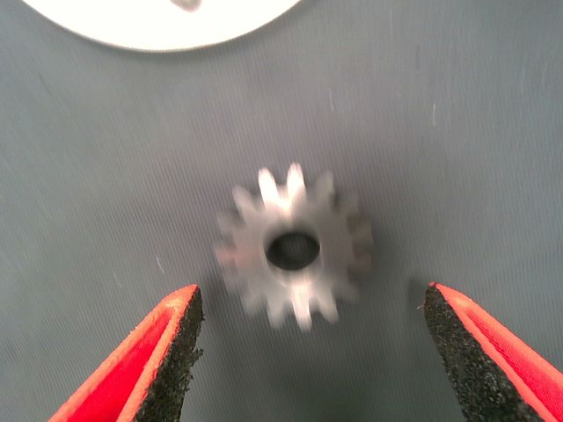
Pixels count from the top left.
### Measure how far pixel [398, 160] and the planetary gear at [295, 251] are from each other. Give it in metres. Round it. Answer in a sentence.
The distance is about 0.04 m.

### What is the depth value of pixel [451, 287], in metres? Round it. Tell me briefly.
Around 0.11 m.

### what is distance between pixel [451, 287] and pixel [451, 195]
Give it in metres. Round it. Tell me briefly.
Somewhere around 0.03 m.

